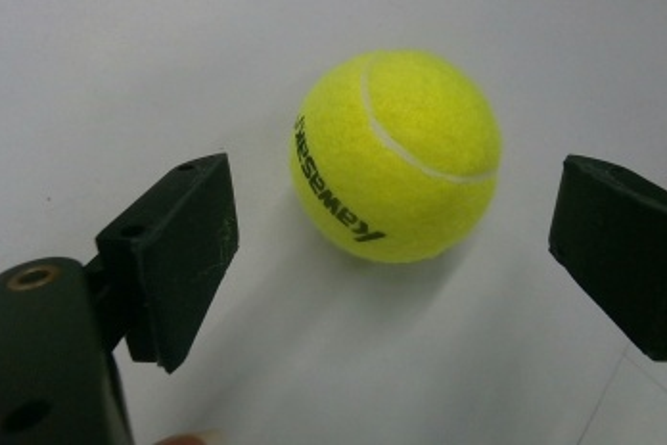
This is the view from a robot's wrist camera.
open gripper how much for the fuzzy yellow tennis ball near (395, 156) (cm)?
6.2
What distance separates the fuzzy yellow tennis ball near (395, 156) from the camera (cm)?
10.7
